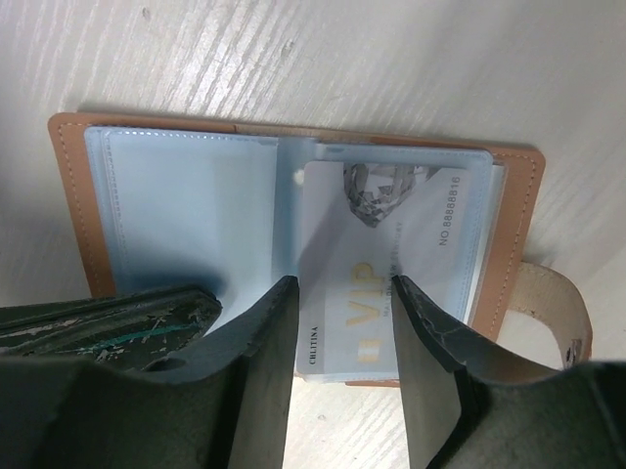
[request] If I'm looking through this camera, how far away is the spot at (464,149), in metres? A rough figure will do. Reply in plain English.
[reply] In camera coordinates, the spot at (464,149) has a depth of 0.13 m.
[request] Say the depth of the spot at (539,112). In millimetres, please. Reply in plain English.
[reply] The estimated depth of the spot at (539,112) from the camera is 128 mm.
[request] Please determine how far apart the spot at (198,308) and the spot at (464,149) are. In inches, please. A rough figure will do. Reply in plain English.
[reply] The straight-line distance between the spot at (198,308) and the spot at (464,149) is 4 in.
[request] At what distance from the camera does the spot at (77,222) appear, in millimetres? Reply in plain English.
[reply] The camera sees the spot at (77,222) at a depth of 160 mm.
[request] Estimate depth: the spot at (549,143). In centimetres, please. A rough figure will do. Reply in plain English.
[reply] The spot at (549,143) sits 13 cm from the camera.
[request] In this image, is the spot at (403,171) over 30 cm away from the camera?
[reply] No.
